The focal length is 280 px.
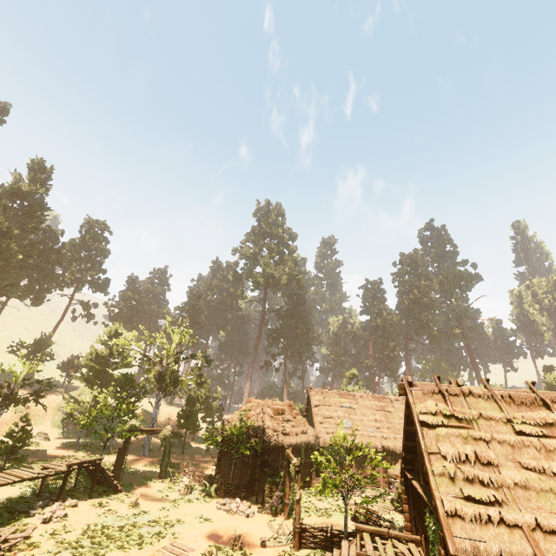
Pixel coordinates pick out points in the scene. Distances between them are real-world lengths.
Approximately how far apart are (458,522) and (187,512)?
1509cm

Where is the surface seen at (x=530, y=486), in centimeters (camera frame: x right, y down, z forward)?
(784, 646, 863)

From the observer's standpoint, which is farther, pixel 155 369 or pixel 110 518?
pixel 155 369

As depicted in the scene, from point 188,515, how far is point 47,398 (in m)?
32.9

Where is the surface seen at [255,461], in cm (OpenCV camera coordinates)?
(-169, 1406, 2127)

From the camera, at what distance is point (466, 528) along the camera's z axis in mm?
7906

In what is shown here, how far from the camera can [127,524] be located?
559 inches

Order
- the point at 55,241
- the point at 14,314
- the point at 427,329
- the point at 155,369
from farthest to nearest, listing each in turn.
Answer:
the point at 14,314, the point at 427,329, the point at 55,241, the point at 155,369

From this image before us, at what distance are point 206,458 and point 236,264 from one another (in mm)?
48986

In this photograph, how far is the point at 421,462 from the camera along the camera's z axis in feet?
41.5

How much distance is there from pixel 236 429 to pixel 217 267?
5930 centimetres

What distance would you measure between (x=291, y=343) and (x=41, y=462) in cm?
4828

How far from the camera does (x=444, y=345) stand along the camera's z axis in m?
74.8

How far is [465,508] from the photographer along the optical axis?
8211mm

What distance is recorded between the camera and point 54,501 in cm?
1476

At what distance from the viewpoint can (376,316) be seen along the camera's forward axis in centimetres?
6894

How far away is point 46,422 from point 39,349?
422 inches

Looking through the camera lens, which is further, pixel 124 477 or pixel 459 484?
pixel 124 477

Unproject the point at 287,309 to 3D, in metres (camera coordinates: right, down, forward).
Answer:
(2.39, 7.58, 66.44)

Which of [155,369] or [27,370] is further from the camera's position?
[155,369]

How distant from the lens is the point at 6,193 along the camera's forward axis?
133ft

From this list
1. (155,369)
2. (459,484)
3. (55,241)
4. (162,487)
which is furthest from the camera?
(55,241)

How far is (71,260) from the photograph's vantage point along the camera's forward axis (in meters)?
51.1
